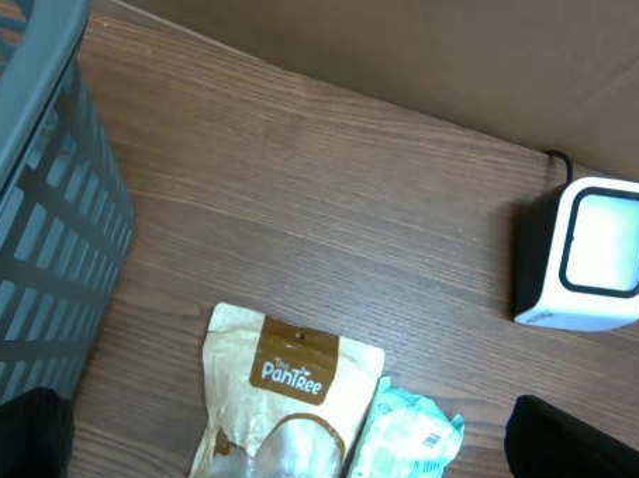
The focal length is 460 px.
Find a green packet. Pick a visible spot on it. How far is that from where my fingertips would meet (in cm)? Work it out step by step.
Where the fingertips would meet: pixel (281, 416), depth ≈ 9.5 cm
Green packet: pixel (411, 440), depth ≈ 37.4 cm
Ahead = object depth − fingertip depth = 37.4 − 9.5 = 27.9 cm
Right of the fingertips ≈ 10.4 cm
Down from the fingertips ≈ 11.9 cm
Total distance = √(ahead² + right² + down²) = √(27.9² + 10.4² + 11.9²) = 32.1 cm
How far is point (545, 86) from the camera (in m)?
0.384
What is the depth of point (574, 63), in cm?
35.1
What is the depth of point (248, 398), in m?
0.357
